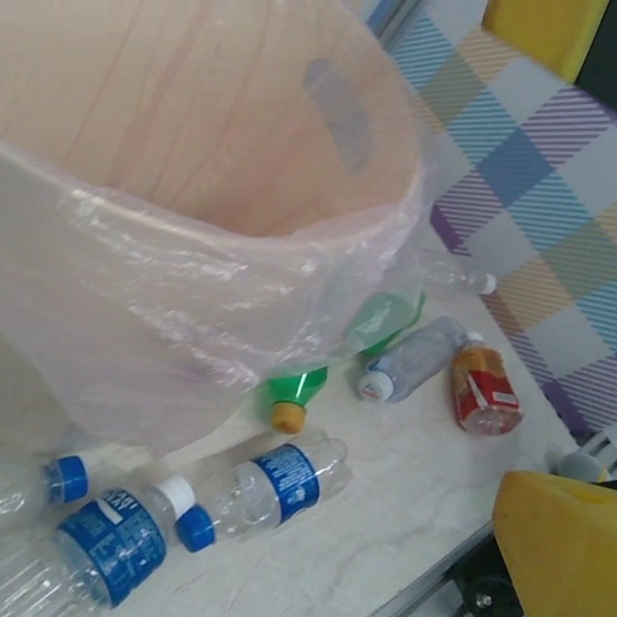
Q: If the white-capped bottle seen at (82,568) should be pushed away from the small bottle seen at (396,373), do the fingers go on its left or right side in the camera image?
A: right
Q: If a robot that mixes up left and right were told to grab the one on the right in this view, which of the small bottle seen at (396,373) or the white-capped bottle seen at (82,568) would it grab?
A: the white-capped bottle
Q: Would a depth camera at this viewpoint give the small bottle seen at (396,373) a lesser depth reading than the white-capped bottle seen at (82,568)?
A: no
Q: Rebuilding this photo as paper cutout layers, should the white-capped bottle seen at (82,568) be placed in front of the small bottle seen at (396,373)?
A: yes
